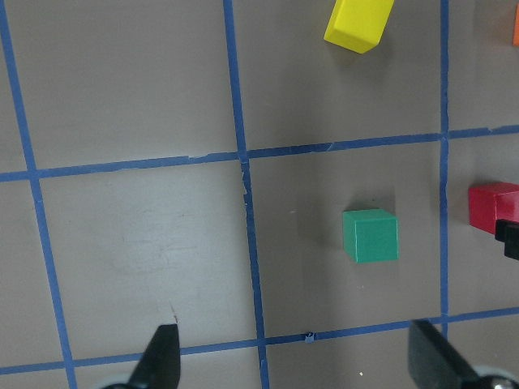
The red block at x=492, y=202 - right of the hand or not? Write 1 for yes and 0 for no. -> 1
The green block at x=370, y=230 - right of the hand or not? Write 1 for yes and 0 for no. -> 1
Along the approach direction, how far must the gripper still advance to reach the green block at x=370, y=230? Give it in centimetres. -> 25.1 centimeters
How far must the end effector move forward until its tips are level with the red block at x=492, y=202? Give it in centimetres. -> 26.7 centimeters
